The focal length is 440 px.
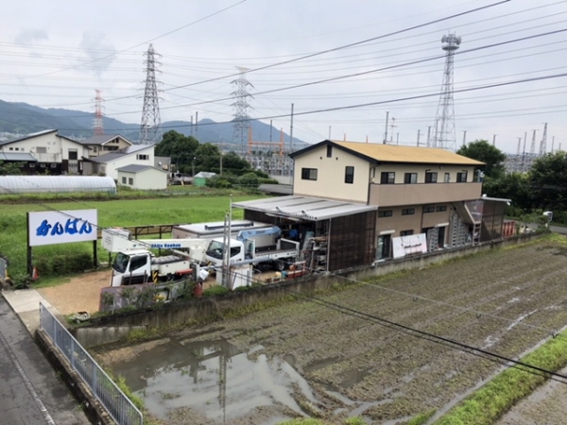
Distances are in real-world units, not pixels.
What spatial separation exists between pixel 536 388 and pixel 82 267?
16607 millimetres

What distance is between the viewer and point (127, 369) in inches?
450

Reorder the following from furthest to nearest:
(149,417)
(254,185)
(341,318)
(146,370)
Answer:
(254,185) → (341,318) → (146,370) → (149,417)

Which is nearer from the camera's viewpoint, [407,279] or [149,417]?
[149,417]

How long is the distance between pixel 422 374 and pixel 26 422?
9184 mm

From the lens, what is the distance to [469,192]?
27.9 metres

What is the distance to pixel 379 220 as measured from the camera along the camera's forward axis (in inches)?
884

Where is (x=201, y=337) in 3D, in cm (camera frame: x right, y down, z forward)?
(-250, 382, 1353)

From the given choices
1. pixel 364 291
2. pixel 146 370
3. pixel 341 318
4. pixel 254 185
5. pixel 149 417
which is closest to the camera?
pixel 149 417

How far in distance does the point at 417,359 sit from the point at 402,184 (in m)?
11.9

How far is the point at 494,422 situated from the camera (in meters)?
9.77

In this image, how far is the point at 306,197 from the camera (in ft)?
80.0

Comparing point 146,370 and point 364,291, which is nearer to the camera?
point 146,370

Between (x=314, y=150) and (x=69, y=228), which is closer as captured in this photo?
(x=69, y=228)

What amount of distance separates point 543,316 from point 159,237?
17784mm

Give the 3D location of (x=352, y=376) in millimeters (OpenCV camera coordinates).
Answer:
(1774, 4244, 11469)

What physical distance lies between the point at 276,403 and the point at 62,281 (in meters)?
10.9

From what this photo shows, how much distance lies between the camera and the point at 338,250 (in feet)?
65.0

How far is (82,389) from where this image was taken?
30.6 ft

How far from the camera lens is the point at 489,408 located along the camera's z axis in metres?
10.1

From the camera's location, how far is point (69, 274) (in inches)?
707

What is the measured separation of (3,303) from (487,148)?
52932 millimetres

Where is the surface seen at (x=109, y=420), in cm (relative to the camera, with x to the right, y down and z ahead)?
(-329, 394, 837)
